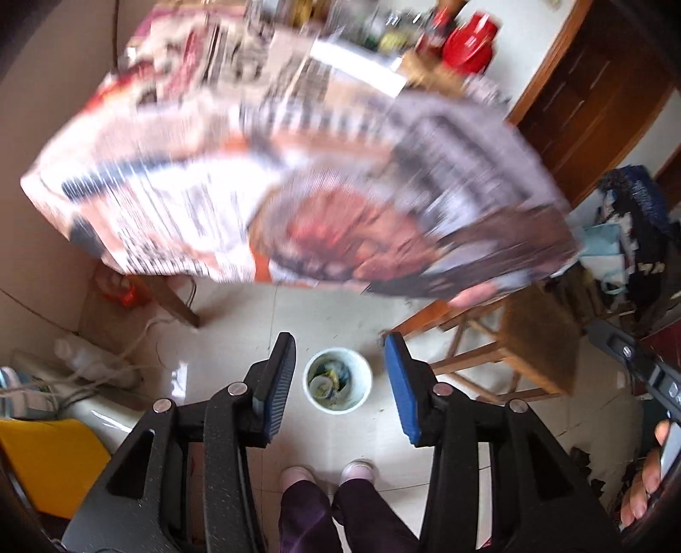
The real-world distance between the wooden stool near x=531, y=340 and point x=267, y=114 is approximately 675 millimeters.
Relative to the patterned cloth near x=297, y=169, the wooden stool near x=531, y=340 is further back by 308 millimeters.
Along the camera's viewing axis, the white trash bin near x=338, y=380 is 763 millimeters out.
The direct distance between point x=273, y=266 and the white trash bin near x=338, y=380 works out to 582 millimeters.
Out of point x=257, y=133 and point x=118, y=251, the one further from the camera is point x=118, y=251.
